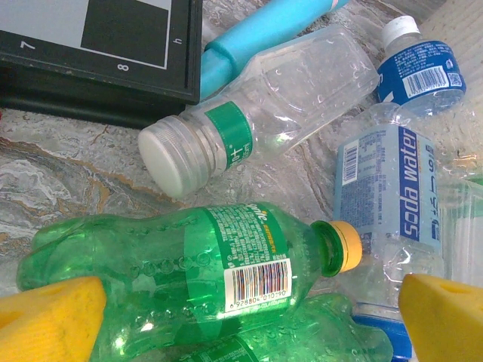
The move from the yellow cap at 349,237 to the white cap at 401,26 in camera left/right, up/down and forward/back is 3.3in right, 6.8in up and 4.0in forward.
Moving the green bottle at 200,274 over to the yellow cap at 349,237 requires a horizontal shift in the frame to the right.
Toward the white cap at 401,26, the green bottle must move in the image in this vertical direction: up.
